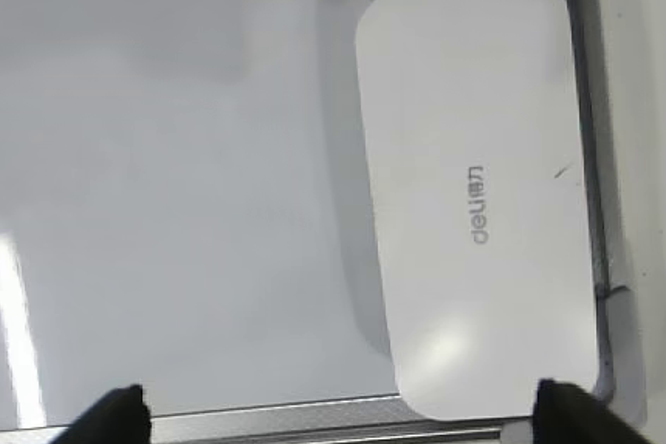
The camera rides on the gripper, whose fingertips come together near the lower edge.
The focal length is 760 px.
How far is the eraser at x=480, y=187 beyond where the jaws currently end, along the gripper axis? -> approx. 10.9 cm
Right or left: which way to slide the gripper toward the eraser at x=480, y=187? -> right
